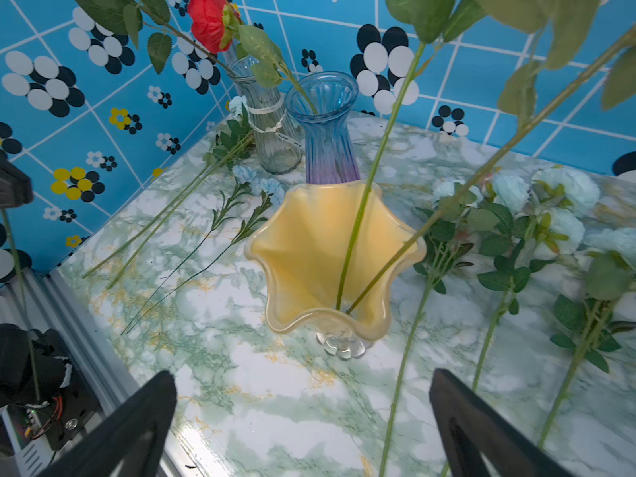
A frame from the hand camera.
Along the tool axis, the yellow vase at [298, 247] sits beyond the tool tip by 180mm.
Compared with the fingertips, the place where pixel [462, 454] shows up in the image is lower.
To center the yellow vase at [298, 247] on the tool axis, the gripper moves 1mm right and 49mm down.
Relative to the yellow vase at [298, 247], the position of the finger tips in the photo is lower.
